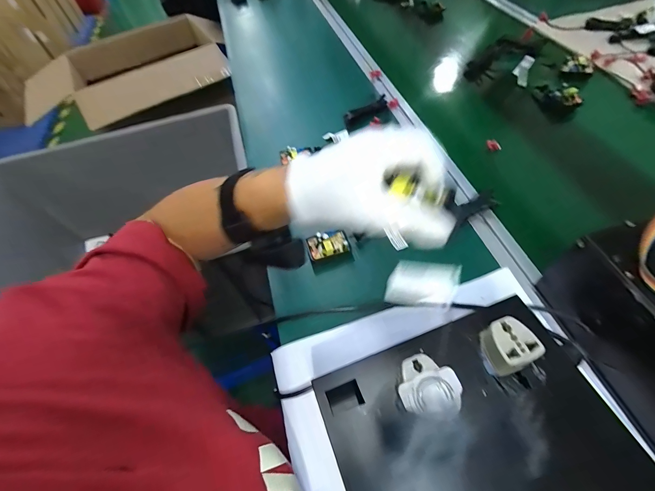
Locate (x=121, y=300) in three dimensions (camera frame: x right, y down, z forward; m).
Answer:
(-0.158, 0.042, 0.239)

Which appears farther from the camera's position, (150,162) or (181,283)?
(150,162)

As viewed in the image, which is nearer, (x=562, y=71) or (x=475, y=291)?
(x=475, y=291)

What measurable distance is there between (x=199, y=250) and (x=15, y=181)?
2.145 ft

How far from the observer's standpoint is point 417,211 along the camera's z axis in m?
0.21

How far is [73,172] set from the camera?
2.269ft

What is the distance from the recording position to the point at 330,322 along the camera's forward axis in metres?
0.38

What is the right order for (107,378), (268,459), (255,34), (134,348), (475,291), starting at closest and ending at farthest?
(107,378) < (134,348) < (268,459) < (475,291) < (255,34)

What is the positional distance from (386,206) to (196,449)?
21.4 cm

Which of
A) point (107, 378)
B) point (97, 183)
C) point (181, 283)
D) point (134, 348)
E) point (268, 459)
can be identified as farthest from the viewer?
point (97, 183)

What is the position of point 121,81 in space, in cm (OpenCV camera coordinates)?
(-75.2, -59.8, 113.7)

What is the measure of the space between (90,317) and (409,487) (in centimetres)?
26.8

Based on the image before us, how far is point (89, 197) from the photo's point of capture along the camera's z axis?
0.74 meters

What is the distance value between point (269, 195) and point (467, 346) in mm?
234

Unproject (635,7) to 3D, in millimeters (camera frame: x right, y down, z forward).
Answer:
(745, -575, 753)

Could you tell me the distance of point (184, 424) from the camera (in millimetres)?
217

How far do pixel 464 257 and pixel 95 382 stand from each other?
432 millimetres

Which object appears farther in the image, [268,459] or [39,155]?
[39,155]

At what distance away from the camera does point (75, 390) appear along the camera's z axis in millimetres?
182

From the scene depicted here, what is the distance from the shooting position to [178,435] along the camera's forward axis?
8.29 inches

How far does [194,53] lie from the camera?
3.692ft

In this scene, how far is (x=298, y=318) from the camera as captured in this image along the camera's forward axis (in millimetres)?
379

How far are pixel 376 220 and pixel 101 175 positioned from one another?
750 millimetres
